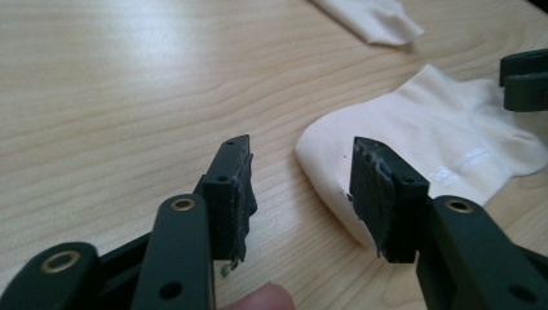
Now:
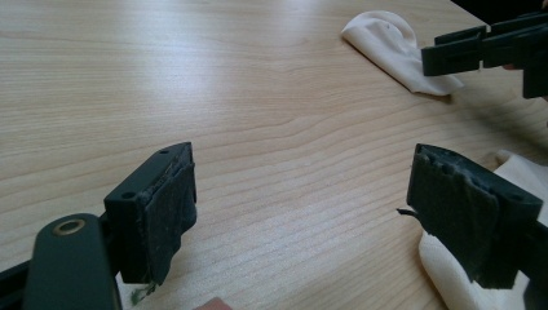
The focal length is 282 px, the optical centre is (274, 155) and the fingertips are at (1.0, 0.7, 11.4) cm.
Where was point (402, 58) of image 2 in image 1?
[359, 6]
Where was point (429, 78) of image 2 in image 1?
[387, 26]
